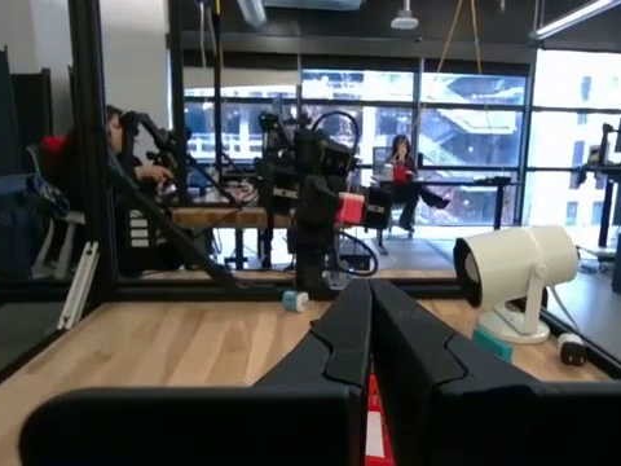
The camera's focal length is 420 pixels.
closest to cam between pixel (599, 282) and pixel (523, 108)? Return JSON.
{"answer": "pixel (599, 282)"}
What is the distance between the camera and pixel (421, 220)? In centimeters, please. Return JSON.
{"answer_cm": 424}
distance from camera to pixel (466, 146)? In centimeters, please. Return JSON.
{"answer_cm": 423}
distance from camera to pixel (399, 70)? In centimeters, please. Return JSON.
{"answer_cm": 413}
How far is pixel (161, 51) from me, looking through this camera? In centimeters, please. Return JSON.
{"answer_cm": 332}
